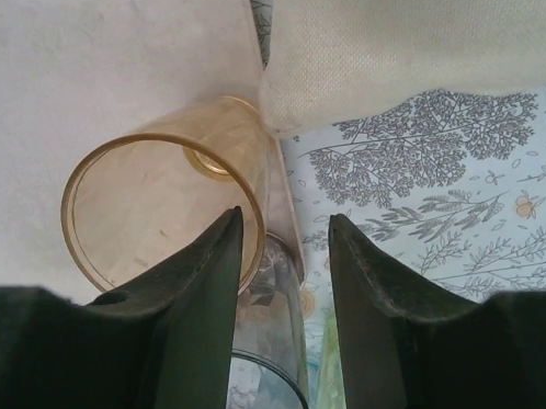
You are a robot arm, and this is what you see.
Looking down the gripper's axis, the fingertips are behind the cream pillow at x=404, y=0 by 7.7 centimeters.
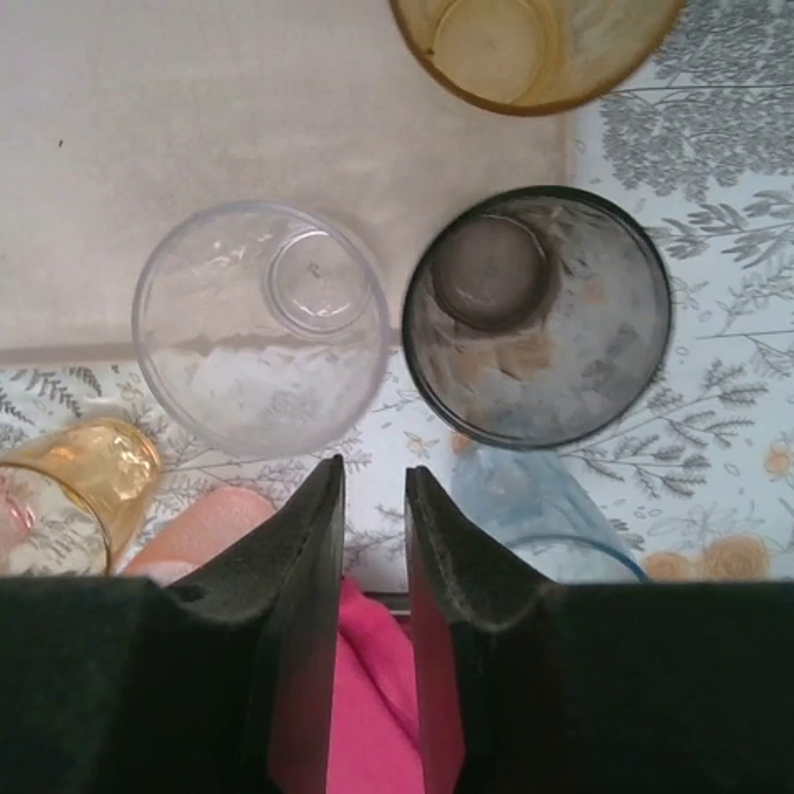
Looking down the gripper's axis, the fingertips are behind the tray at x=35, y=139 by 22.6 centimeters.
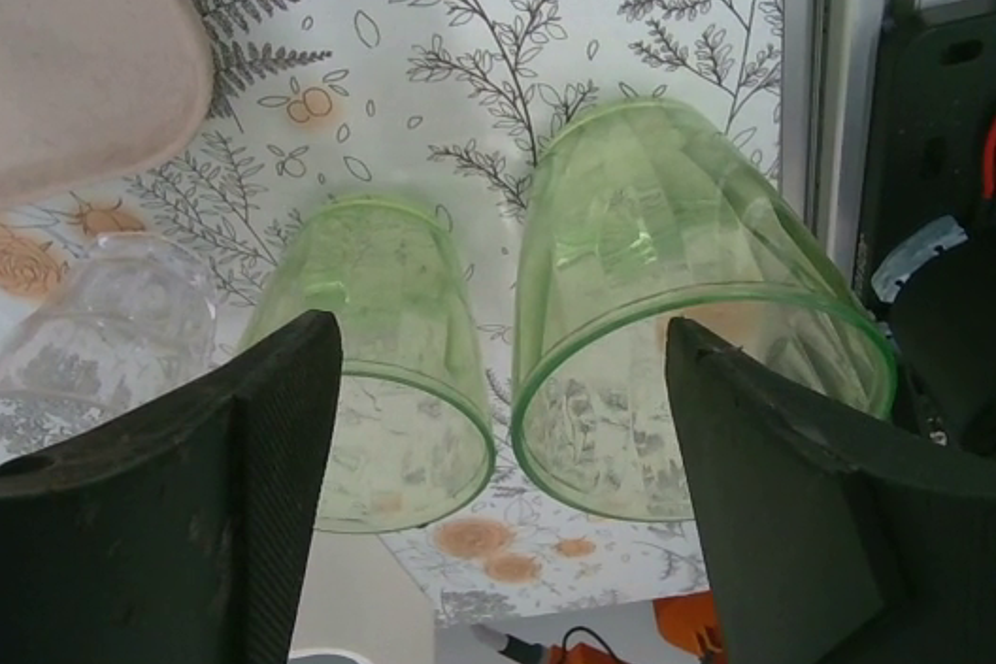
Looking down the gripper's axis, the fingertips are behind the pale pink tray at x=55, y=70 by 7.5 centimeters.
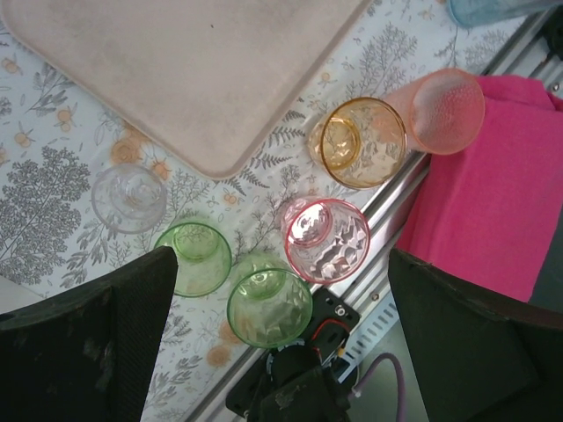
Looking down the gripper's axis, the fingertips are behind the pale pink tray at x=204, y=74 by 25.7 centimeters.
